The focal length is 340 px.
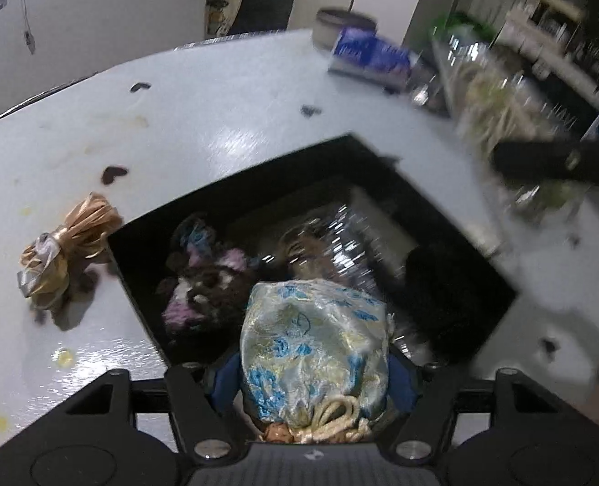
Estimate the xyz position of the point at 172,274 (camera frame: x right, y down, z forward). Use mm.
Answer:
(-75, 18, 191)

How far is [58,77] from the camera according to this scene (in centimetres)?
75.4

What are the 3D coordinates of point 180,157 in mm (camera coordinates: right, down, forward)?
(-114, -83, 307)

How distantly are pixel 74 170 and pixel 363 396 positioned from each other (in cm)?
32.4

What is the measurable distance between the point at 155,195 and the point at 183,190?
2.5 centimetres

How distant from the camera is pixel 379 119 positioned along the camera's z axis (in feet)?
1.333

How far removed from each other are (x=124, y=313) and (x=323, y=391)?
163mm

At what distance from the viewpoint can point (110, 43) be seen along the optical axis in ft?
2.633

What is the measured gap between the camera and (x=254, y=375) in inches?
4.74

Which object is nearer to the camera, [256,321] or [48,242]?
[256,321]

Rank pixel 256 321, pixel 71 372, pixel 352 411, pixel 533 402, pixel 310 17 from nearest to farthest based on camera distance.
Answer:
pixel 533 402, pixel 352 411, pixel 256 321, pixel 71 372, pixel 310 17

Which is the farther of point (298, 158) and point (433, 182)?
point (433, 182)

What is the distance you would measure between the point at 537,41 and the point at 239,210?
1.606m

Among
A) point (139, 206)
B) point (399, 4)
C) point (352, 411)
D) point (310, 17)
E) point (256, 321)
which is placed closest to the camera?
point (352, 411)

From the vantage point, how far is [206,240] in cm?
18.8

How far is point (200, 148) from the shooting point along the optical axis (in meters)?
0.319

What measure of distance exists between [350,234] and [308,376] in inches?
6.34

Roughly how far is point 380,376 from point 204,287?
104mm

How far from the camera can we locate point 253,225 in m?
0.246

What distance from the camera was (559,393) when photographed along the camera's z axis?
0.221m

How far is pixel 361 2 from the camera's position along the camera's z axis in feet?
5.175

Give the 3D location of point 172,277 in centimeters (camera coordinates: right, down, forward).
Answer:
(-7.5, 1.9, 19.1)

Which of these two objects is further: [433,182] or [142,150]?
[433,182]
